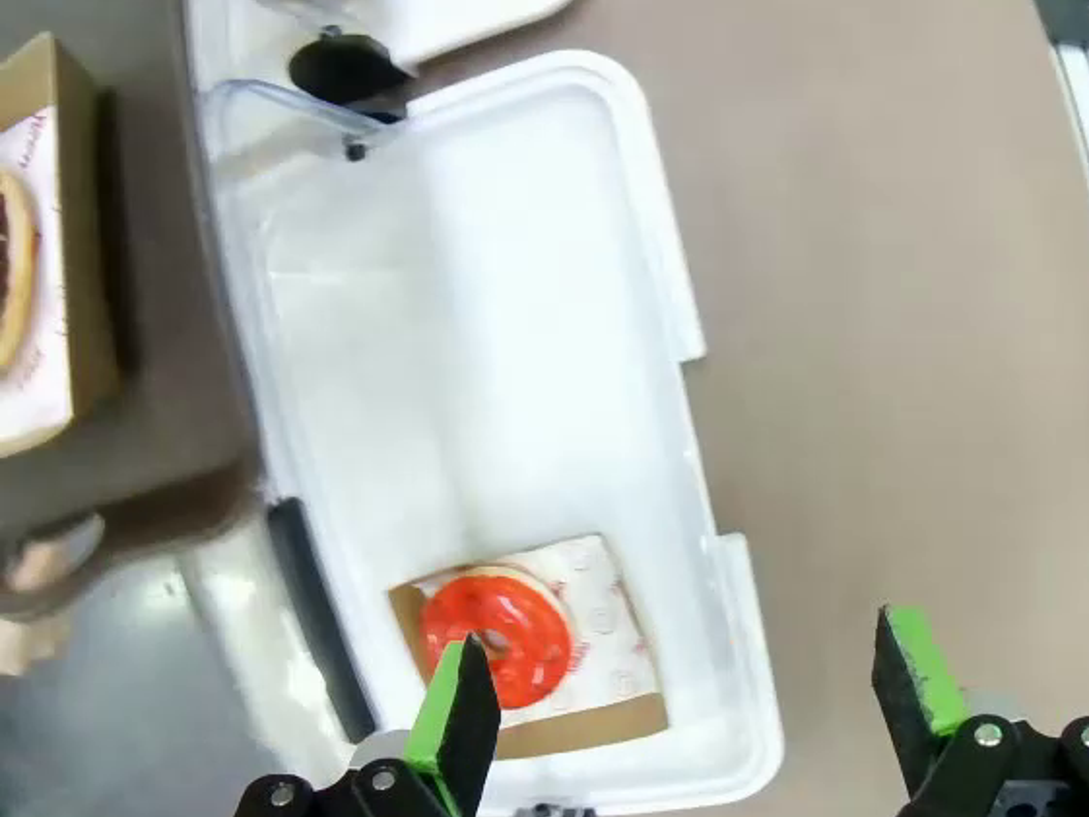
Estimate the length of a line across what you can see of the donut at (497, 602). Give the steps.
Physical span ≈ 8.9 cm
Edges: (435, 593), (565, 670)
Span in the image = √((565 - 435)² + (670 - 593)²) = 151 px
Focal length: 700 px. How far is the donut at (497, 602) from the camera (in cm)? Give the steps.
Depth = focal length × physical span / span in the image = 700 × 8.9 / 151 = 41.3 cm
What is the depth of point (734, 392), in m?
0.386
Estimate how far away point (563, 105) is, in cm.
35.6
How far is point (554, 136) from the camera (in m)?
0.365
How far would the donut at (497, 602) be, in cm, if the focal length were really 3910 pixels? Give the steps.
Depth = focal length × physical span / span in the image = 3910 × 8.9 / 151 = 230.5 cm
